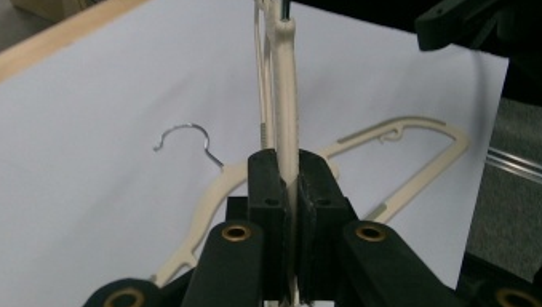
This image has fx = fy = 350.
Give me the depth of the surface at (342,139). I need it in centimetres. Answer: About 34.5 cm
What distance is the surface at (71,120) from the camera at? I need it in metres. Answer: About 0.346 m
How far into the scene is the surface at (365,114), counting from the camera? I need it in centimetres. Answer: About 37.5 cm
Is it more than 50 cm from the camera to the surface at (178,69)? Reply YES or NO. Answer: NO
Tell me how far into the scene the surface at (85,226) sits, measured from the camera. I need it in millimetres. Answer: About 267 mm
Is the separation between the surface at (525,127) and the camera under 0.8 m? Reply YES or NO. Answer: NO
